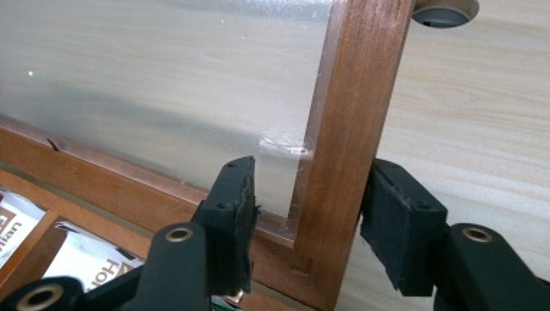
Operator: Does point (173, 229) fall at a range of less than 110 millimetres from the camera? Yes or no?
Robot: Yes
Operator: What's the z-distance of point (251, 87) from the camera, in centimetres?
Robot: 23.6 centimetres
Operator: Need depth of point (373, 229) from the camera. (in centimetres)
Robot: 8.6 centimetres
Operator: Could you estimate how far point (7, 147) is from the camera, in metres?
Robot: 0.177 metres
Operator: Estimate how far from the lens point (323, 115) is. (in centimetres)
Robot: 8.6 centimetres
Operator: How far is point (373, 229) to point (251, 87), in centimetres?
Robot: 17.2 centimetres
